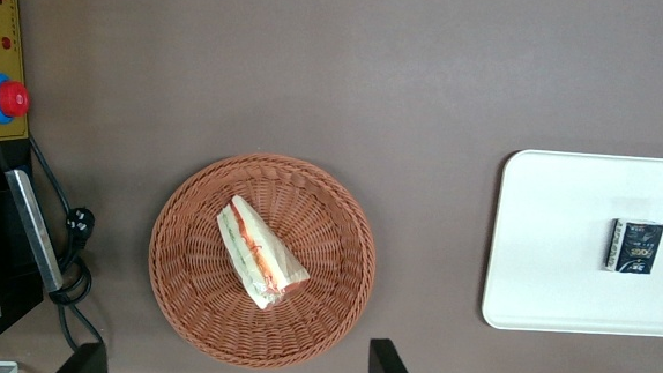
In a right-to-left scan of the image, is the round reddish-brown wicker basket at (201, 306) met before or after the midpoint? After
If a list named the pale triangular sandwich at (261, 253) as the bulky one and the round reddish-brown wicker basket at (201, 306) as the compact one, would the list contain an error? Yes
